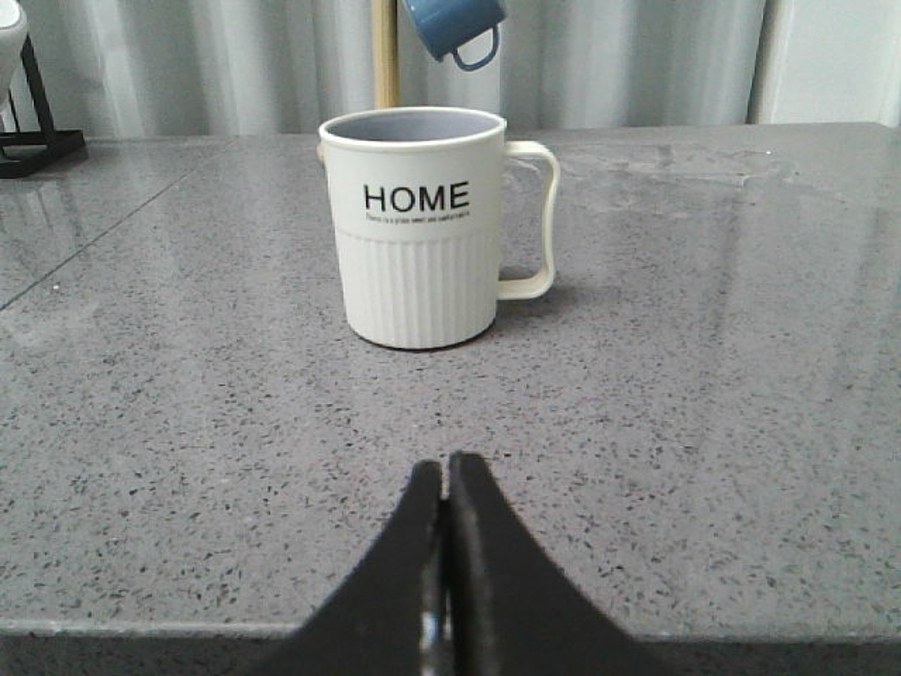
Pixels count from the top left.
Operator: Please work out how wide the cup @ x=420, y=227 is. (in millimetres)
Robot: ~104 mm.
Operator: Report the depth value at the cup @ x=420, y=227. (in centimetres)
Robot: ~29.1 cm.
